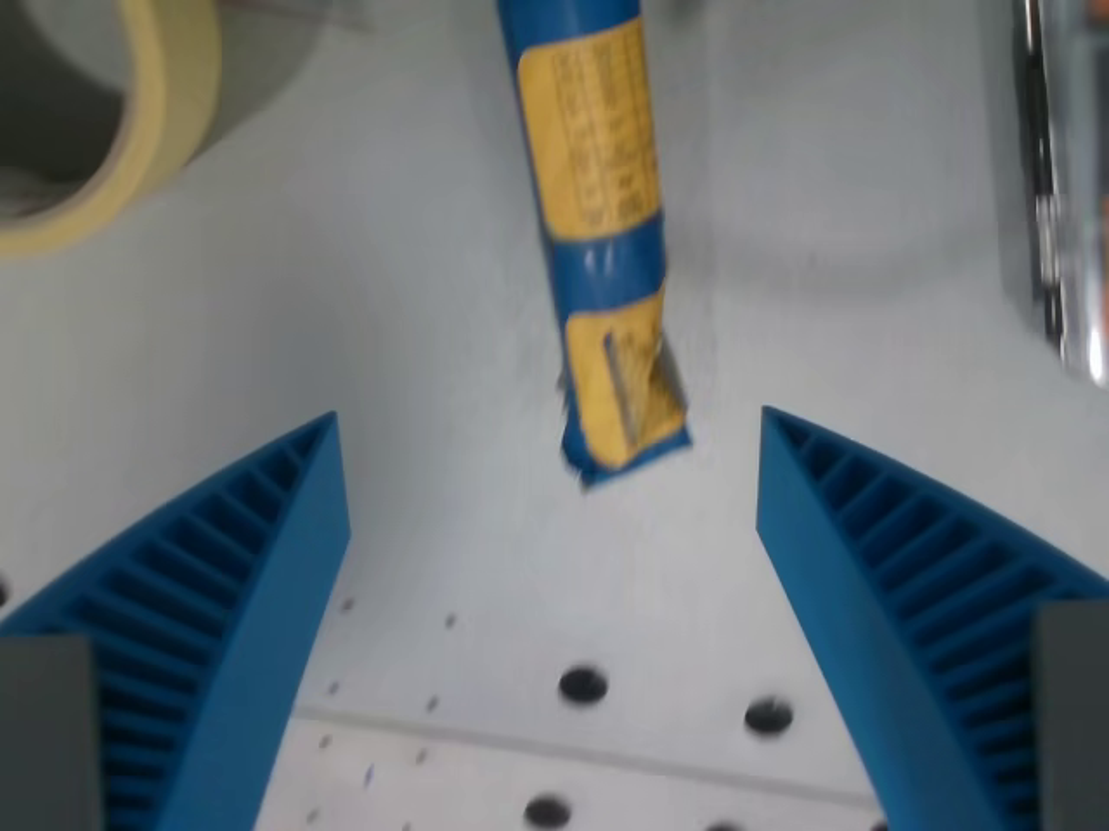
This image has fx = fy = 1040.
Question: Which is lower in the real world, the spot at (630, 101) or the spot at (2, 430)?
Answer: The spot at (2, 430)

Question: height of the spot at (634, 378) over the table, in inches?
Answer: 1.2in

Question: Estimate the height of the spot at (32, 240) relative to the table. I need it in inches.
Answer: 2.0in

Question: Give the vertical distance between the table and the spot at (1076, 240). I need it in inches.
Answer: 0.6in

